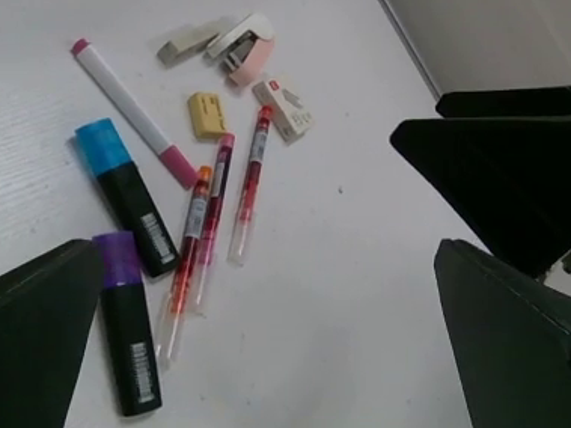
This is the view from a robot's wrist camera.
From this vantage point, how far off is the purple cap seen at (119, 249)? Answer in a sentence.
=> The range from the camera to the purple cap seen at (119, 249) is 34.7 centimetres.
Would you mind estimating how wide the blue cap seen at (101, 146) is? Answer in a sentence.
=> The physical width of the blue cap seen at (101, 146) comes out to 2.4 centimetres.
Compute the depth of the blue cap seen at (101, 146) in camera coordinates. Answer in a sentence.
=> The blue cap seen at (101, 146) sits 36.4 centimetres from the camera.
